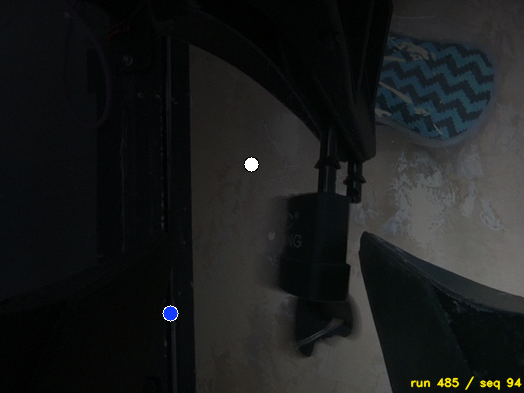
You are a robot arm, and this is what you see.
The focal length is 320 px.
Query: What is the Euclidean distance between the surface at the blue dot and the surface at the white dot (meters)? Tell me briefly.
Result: Approximately 0.224 meters.
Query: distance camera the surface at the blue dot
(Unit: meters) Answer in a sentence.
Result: Its depth is about 0.422 meters.
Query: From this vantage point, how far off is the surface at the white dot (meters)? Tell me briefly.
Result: 0.385 meters from the camera.
